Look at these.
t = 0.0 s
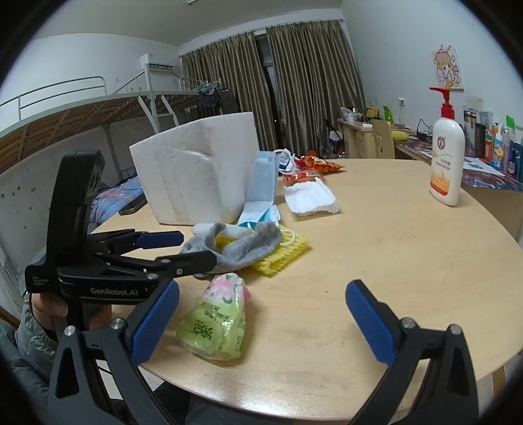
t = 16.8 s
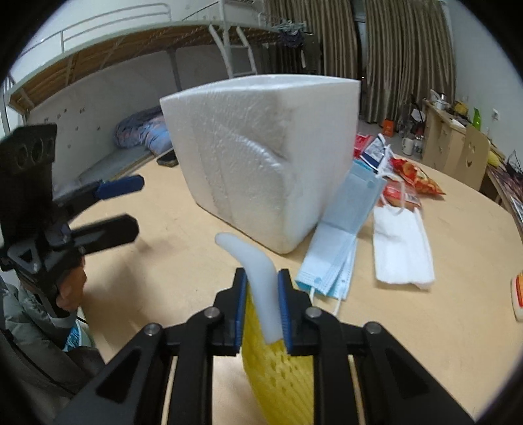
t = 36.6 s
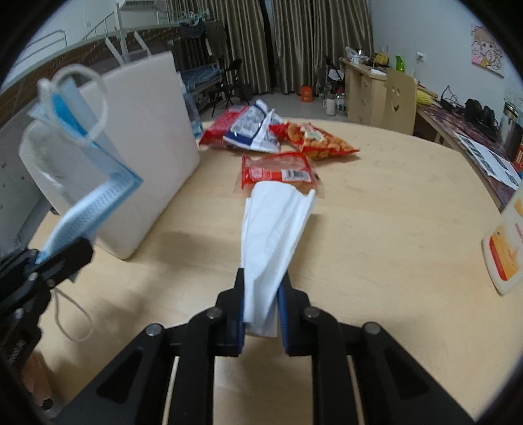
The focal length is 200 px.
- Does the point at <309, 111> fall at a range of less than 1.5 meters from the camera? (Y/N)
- N.
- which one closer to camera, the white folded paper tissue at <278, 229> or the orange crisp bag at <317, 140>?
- The white folded paper tissue.
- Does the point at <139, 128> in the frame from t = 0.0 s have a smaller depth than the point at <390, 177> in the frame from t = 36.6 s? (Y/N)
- N.
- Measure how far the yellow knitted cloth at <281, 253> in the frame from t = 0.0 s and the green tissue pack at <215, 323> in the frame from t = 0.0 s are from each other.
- Approx. 0.10 meters.
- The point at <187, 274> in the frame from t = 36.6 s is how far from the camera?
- Approx. 0.15 meters.
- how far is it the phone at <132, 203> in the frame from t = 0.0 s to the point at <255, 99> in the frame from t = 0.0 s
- Approx. 3.50 meters.
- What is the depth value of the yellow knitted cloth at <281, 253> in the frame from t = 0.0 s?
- Approx. 0.20 meters.
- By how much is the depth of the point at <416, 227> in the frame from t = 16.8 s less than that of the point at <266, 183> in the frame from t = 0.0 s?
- 0.12 meters.
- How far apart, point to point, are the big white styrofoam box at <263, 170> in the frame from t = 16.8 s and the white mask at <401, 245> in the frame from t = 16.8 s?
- Approx. 0.17 meters.
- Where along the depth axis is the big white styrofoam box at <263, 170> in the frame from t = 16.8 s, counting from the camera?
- Approx. 0.16 meters.
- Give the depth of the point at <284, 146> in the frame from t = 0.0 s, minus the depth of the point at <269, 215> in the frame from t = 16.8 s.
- 3.52 meters.
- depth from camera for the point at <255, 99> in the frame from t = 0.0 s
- Approx. 3.19 meters.
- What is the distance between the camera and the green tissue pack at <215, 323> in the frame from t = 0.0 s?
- Approx. 0.12 meters.
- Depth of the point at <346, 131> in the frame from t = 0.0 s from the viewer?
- Approx. 2.26 meters.
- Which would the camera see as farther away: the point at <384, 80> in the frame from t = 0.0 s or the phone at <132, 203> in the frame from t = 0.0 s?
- The point at <384, 80> in the frame from t = 0.0 s.
